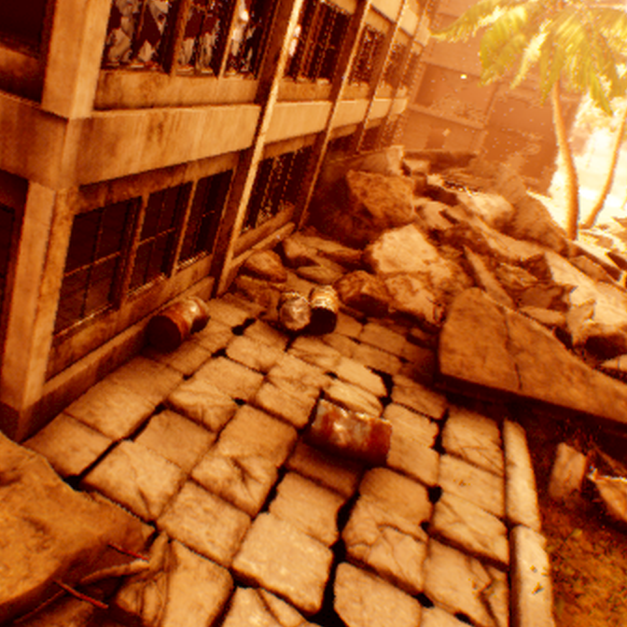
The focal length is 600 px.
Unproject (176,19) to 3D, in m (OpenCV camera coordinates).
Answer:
(-1.49, -3.22, 6.02)

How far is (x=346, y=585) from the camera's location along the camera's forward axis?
610 centimetres

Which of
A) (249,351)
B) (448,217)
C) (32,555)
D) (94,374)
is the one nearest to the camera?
(32,555)

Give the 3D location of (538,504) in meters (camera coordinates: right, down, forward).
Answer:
(2.80, 2.37, 8.65)

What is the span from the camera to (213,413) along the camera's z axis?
296 inches

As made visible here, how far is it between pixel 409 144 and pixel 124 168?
123 feet

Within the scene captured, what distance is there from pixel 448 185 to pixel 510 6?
10760 millimetres

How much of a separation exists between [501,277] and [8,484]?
11.9 metres

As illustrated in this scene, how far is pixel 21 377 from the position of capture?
5.81 metres

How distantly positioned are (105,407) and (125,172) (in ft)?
9.22

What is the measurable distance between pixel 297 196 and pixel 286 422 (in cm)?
788

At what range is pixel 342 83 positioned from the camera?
13524mm

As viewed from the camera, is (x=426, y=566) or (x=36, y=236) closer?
(x=36, y=236)

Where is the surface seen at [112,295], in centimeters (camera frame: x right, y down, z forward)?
(-256, -24, 733)

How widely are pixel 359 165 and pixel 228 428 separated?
1027cm

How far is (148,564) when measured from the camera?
5322 mm

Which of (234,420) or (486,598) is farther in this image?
(234,420)

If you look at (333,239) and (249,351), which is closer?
(249,351)

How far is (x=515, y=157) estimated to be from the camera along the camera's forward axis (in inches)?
1563

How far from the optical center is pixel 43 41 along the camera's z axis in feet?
15.3

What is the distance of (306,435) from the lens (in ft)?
24.1

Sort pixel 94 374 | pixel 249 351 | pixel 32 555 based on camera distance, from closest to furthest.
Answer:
pixel 32 555 → pixel 94 374 → pixel 249 351

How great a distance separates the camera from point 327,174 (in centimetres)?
1630
